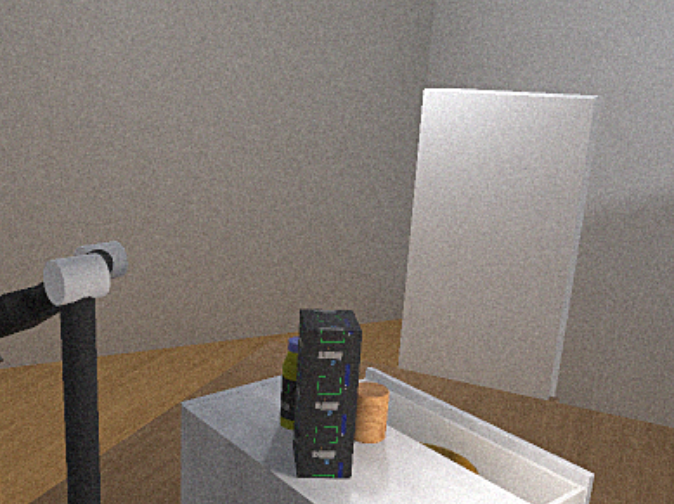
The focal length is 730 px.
- spatial distance pixel column 539, row 451 to the box seen at column 326, row 394: 378mm
- line length pixel column 401, row 473 to the cylinder seen at column 371, row 413: 96mm
- camera depth of the box seen at column 326, row 394: 912mm
- viewer distance to pixel column 648, row 468: 1582mm
- 3D dist pixel column 453, row 487 to pixel column 477, row 368: 1812mm
- the cylinder seen at column 371, row 413 depth (from camera): 1028mm
- proximity winner pixel column 453, row 487 vs pixel column 477, row 368: Pixel column 453, row 487
- camera depth of pixel column 401, row 473: 969mm
